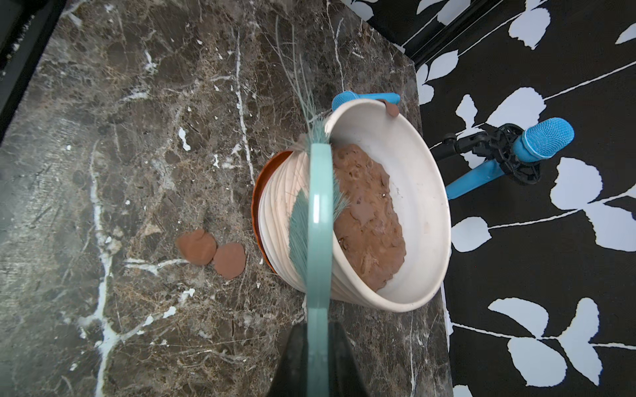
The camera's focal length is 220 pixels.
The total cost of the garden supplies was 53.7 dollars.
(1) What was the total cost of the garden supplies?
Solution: 53.7 dollars
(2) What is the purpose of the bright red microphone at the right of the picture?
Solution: The microphone-like object is blue, not red.
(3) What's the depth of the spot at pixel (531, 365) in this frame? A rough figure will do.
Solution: 409 millimeters
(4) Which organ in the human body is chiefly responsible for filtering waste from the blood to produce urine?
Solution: The kidneys filter waste from the blood to produce urine.
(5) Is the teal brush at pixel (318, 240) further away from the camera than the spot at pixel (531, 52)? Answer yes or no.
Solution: no
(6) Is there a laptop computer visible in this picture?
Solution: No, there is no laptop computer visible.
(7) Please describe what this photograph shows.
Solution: A teal-handled object with fine bristles is seen in front of a white pot holding brown material, on a brown marbled surface beside a black fabric with a white leaf pattern and a blue microphone-like object.
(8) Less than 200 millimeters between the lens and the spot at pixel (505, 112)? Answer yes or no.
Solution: no
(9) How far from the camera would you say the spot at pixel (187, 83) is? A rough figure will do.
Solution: 306 millimeters
